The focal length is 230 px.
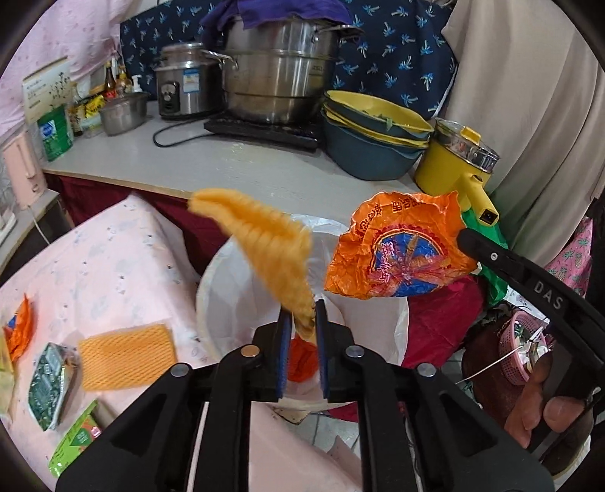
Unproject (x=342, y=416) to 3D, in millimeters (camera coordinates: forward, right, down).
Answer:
(684, 143, 633)

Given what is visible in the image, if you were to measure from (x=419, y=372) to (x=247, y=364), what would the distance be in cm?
5.9

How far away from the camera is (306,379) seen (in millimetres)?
366

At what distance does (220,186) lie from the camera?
0.361 metres

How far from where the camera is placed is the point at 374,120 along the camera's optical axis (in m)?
0.330

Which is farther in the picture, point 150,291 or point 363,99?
point 363,99

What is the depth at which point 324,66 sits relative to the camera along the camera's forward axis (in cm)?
40.2

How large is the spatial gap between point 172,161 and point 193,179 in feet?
0.340

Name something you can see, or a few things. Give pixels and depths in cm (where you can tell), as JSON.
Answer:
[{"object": "torn orange wrapper", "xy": [19, 329]}, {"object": "green patterned packet", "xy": [47, 382]}, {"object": "smaller green sachet", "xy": [76, 443]}, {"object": "pink cloth-covered table", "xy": [114, 265], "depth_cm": 25.6}, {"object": "crumpled orange snack wrapper", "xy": [393, 246], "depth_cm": 17.5}, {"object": "trash bin", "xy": [212, 288], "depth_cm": 25.6}]

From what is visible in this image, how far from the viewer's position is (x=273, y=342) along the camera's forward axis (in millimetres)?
87

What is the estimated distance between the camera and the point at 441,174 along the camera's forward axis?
0.404m

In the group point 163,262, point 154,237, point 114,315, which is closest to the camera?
point 114,315

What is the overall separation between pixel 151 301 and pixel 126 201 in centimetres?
25.1

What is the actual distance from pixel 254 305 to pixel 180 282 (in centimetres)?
16.3

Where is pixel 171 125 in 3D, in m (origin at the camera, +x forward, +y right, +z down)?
(0.553, -0.397, -0.364)

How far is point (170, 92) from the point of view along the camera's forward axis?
19.07 inches

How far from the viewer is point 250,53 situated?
341 mm

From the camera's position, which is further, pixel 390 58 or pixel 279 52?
pixel 390 58
